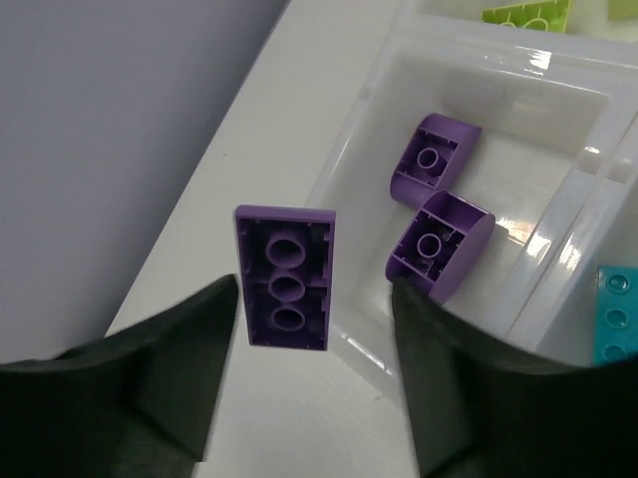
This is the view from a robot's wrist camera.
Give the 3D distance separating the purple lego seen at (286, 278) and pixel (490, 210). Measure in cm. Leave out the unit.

15.1

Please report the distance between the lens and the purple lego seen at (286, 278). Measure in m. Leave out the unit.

0.131

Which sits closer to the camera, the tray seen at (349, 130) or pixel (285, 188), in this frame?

tray seen at (349, 130)

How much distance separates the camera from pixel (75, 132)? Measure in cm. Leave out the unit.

35.1

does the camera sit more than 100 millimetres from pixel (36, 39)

yes

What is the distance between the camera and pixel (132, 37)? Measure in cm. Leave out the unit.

33.8

